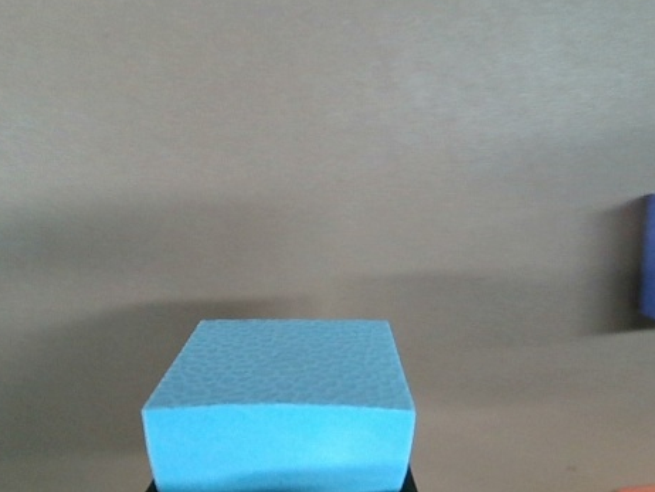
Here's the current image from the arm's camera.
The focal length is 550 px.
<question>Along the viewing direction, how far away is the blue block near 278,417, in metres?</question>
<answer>0.117 m</answer>
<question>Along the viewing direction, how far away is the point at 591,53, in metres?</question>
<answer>0.250 m</answer>
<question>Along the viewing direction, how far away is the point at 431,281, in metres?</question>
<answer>0.263 m</answer>
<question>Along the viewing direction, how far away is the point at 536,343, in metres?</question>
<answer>0.271 m</answer>
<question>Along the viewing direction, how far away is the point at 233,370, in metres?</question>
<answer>0.134 m</answer>
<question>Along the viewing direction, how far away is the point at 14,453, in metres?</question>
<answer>0.266 m</answer>
